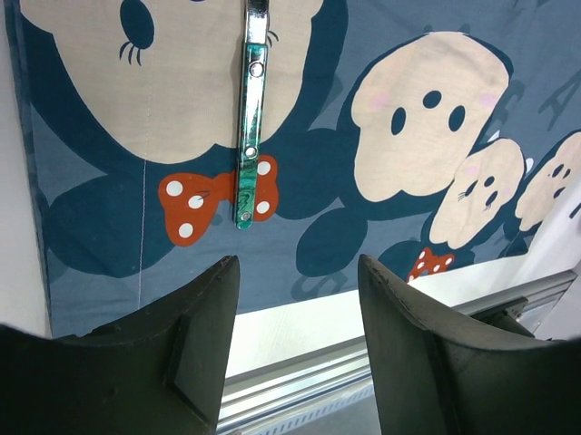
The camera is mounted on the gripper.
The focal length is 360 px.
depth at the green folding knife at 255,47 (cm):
17.5
